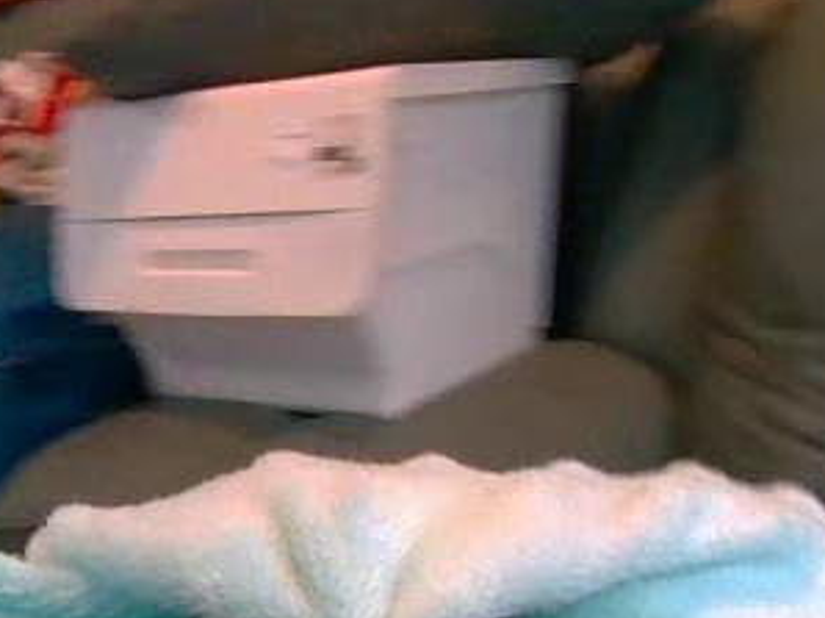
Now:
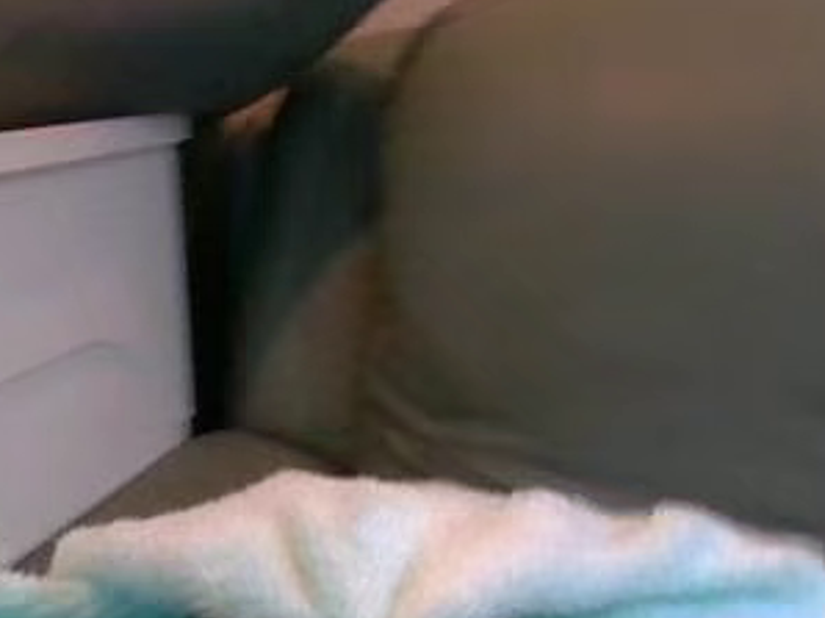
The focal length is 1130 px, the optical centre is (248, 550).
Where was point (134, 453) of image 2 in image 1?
[493, 343]
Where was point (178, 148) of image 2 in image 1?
[566, 88]
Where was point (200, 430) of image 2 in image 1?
[549, 334]
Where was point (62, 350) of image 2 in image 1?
[460, 246]
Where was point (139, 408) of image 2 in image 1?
[506, 308]
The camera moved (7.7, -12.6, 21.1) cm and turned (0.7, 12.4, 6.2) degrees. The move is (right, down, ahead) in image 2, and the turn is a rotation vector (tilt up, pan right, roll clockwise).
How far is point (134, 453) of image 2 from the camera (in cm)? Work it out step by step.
Same point in image 1: (493, 343)
Lens distortion: small
Corrected for the turn = (493, 343) rotated by (-0.7, -12.4, -6.2) degrees = (223, 350)
Disparity in y = 350 − 453 = -103 px
Pixels from centre = 350 − 550 = -200 px
Depth = (focal length × move down − pixels from centre × move ahead) / disparity = (1130 × (-12.6) − (-200) × 21.1) / (-103) = (-14238 − (-4220)) / (-103) = -10018 / (-103) = 97.3 cm
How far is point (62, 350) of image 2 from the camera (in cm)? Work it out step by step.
Same point in image 1: (460, 246)
Lens distortion: small
Corrected for the turn = (460, 246) rotated by (-0.7, -12.4, -6.2) degrees = (181, 257)
Disparity in x = 181 − 62 = 119 px
Pixels from centre = 181 − 248 = -67 px
Depth = (focal length × move right − pixels from centre × move ahead) / disparity = (1130 × 7.7 − (-67) × 21.1) / 119 = (8701 − (-1413.7)) / 119 = 10114.7 / 119 = 85.0 cm
